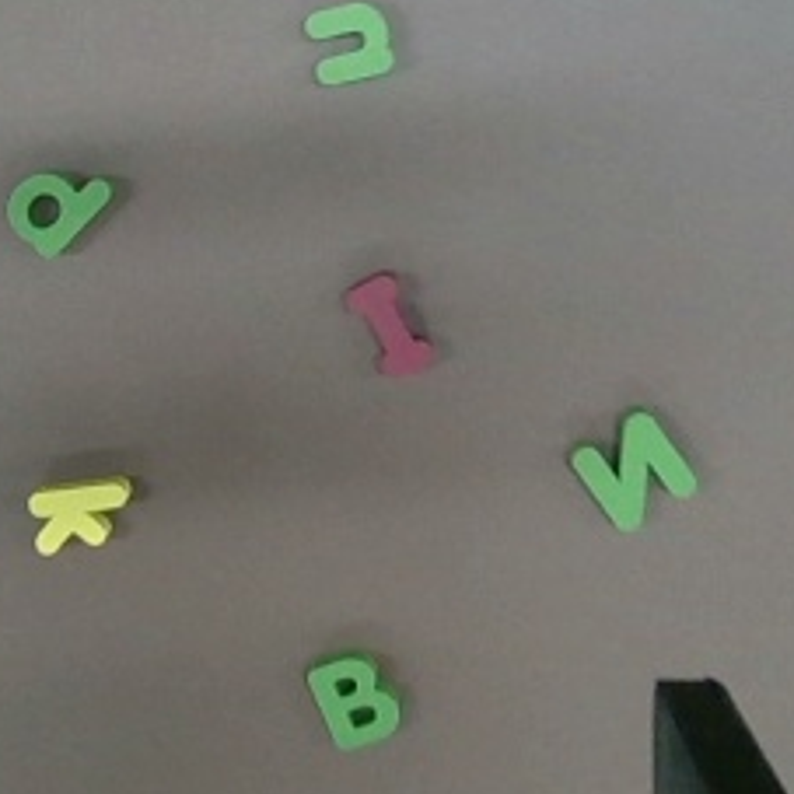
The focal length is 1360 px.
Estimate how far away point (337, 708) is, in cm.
45.2
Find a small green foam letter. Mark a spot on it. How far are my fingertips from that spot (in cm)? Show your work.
Where the fingertips would meet: pixel (257, 705), depth ~ 16.4 cm
Small green foam letter: pixel (358, 704), depth ~ 45.2 cm
Forward = object depth - fingertip depth = 45.2 - 16.4 = 28.8 cm
Right of the fingertips ~ 1.5 cm
Down from the fingertips ~ 10.5 cm
Distance = sqrt(forward**2 + right**2 + down**2) = sqrt(28.8**2 + 1.5**2 + 10.5**2) = 30.7 cm
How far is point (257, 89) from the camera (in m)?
0.429
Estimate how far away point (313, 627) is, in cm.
45.6
